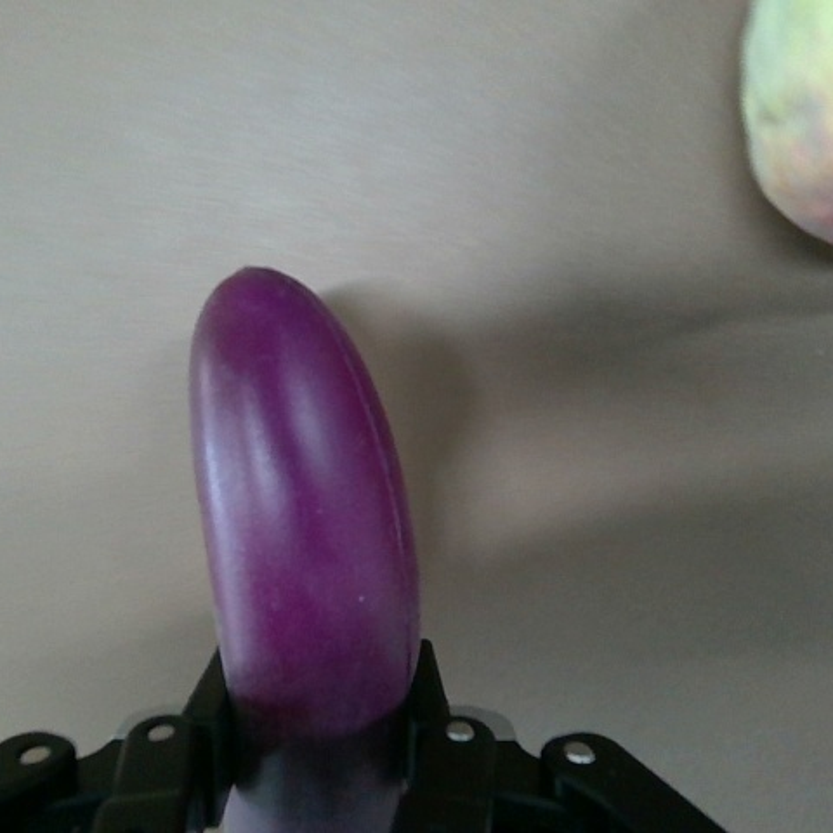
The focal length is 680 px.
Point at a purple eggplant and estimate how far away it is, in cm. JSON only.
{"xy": [297, 467], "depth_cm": 10.3}
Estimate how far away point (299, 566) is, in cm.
10.4
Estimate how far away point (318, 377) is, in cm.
10.7
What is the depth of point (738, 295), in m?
0.143
